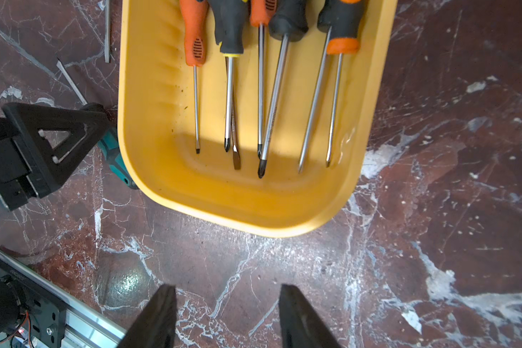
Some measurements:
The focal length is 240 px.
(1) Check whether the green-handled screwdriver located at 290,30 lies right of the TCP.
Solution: Yes.
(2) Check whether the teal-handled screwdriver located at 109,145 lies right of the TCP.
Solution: No.
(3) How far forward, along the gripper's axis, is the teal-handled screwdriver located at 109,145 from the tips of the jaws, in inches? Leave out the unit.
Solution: 6.7
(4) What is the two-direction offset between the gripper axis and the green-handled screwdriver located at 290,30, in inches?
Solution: 1.7 to the right, 3.4 up
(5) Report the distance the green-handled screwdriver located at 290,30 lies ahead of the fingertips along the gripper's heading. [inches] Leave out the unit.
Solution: 4.8
